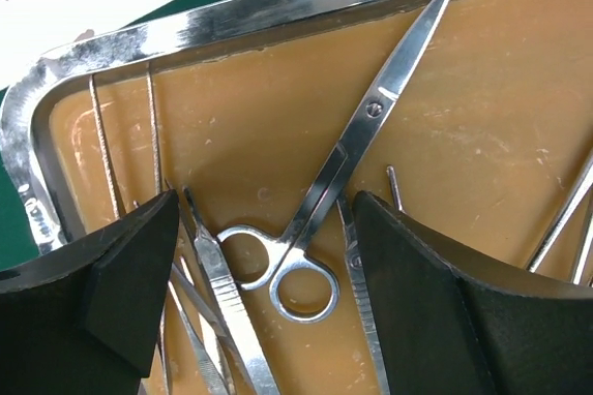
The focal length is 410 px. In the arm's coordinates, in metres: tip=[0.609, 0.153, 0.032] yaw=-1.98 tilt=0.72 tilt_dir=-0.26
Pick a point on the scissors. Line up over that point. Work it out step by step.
Scissors: at (286, 250)
Spot straight below the gripper: (268, 197)
Error right in the picture ~ 0.007 m
Error up in the picture ~ -0.021 m
Picture right, in the arm's axes = (cos(yaw), sin(yaw)) = (cos(-1.98), sin(-1.98)) = (-0.398, -0.917)
Picture up, in the arm's axes = (-sin(yaw), cos(yaw)) = (0.917, -0.398)
Move = error right * picture right + error up * picture up = 0.007 * (-0.398, -0.917) + (-0.021) * (0.917, -0.398) = (-0.022, 0.002) m
Goal = tip + move = (0.609, 0.153) + (-0.022, 0.002) = (0.587, 0.155) m
Length of the move = sqrt((-0.022)**2 + 0.002**2) = 0.022 m
Already lined up (within 0.02 m)? 0.022 >= 0.02, so no
